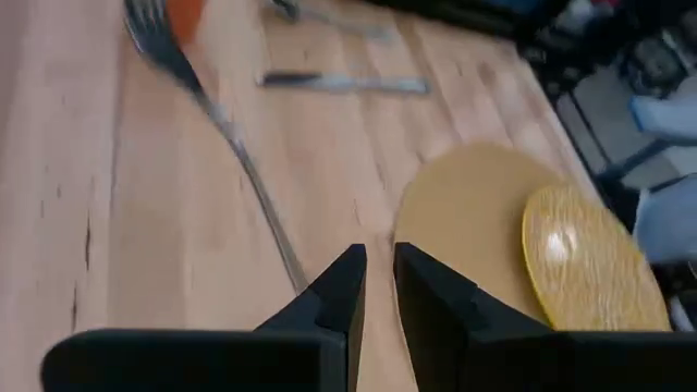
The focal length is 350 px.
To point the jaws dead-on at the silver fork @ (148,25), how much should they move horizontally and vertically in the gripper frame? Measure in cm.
left: 18.9; up: 9.4
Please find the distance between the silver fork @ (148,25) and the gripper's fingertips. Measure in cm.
32.1
